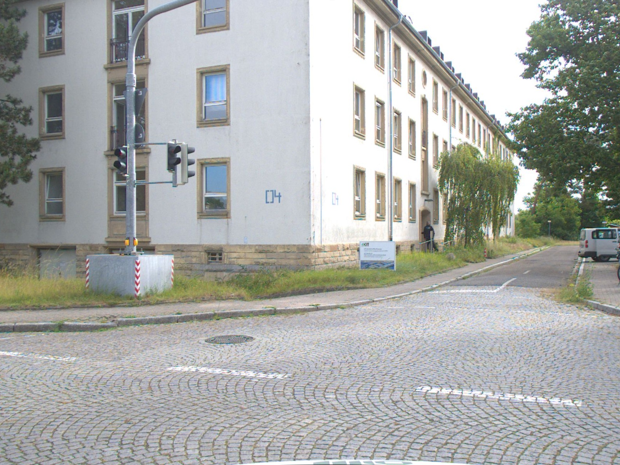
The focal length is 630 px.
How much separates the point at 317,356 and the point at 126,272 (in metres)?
7.40

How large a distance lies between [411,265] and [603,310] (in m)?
10.7

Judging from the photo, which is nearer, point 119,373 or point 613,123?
point 119,373

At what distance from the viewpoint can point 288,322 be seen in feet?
39.0

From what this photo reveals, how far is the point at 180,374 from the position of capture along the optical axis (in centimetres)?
713

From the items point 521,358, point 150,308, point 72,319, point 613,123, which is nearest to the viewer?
point 521,358

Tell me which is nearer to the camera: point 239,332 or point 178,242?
point 239,332

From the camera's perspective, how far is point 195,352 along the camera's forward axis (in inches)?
341

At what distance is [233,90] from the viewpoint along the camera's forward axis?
2434 cm

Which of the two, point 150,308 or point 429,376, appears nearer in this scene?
point 429,376

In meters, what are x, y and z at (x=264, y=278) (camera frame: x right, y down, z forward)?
(-1.55, 1.50, 21.51)

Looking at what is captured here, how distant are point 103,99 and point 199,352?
2095 centimetres

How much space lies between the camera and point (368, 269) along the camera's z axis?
22.1 meters

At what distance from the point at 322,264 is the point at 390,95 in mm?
11761

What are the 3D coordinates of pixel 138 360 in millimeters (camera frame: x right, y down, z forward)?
(-2177, 1550, 8047)

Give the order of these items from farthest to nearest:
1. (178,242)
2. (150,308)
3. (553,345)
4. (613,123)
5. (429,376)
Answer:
1. (613,123)
2. (178,242)
3. (150,308)
4. (553,345)
5. (429,376)

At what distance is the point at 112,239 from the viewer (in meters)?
26.7

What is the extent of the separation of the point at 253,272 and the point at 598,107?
1503 cm

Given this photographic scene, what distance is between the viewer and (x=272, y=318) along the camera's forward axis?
12.8 metres

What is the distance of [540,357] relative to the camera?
26.1ft

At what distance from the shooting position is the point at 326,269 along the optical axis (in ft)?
79.0

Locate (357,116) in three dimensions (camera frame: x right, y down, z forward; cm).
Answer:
(213, -504, 2829)

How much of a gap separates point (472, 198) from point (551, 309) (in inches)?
1101
